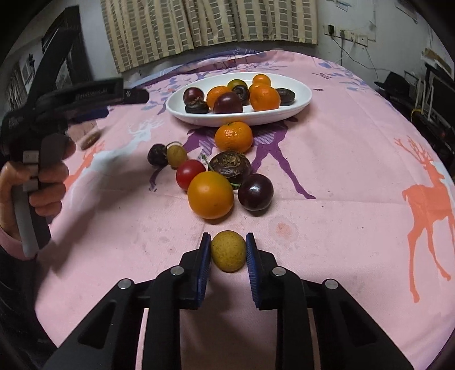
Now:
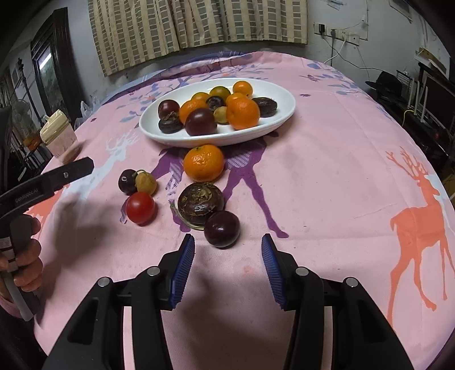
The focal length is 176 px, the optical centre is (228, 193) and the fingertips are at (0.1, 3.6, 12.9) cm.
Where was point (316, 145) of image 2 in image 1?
[332, 129]
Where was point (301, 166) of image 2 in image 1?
[320, 145]
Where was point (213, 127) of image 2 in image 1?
[240, 109]
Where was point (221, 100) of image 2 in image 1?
[244, 88]
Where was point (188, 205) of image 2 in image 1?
[217, 167]
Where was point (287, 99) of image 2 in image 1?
[303, 90]
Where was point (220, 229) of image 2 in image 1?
[256, 189]
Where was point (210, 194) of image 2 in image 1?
[239, 162]
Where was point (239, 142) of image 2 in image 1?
[264, 123]
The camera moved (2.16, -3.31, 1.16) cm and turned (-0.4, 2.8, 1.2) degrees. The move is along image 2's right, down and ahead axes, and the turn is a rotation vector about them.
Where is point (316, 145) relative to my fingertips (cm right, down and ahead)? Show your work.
Same point in image 1: (332, 129)
Lens distortion: too large to triangulate
Depth ≈ 20.3 cm
Right of the camera ≈ 11.5 cm
Down from the camera ≈ -6.4 cm
From the fingertips = (right, down, depth) − fingertips = (11.5, -6.4, 20.3) − (0.1, 3.6, 12.9) = (11.4, -10.0, 7.4) cm
Between the fingers? no
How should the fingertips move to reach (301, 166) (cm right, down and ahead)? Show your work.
Same point in image 1: (320, 145)
Lens distortion: too large to triangulate
Depth ≈ 18.3 cm
Right of the camera ≈ 8.1 cm
Down from the camera ≈ -3.0 cm
From the fingertips = (right, down, depth) − fingertips = (8.1, -3.0, 18.3) − (0.1, 3.6, 12.9) = (8.0, -6.6, 5.4) cm
Between the fingers? no
